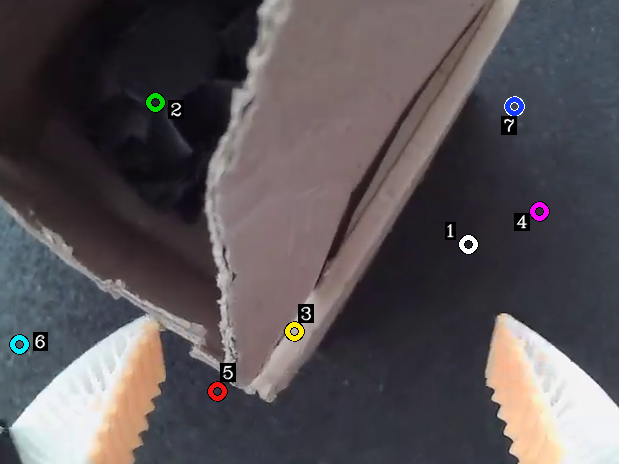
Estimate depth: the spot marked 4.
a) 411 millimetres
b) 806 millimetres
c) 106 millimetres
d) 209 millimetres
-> d
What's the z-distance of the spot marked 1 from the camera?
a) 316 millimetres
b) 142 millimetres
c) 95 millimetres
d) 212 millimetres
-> d
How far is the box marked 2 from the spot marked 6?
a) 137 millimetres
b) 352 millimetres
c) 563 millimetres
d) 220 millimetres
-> a
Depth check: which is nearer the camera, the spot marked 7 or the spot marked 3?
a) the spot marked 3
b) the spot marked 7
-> a
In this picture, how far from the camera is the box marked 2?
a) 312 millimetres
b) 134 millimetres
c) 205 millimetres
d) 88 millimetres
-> c
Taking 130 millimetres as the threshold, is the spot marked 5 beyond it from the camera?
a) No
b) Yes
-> b
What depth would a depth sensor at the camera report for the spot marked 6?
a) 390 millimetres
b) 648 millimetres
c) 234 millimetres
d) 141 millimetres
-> c
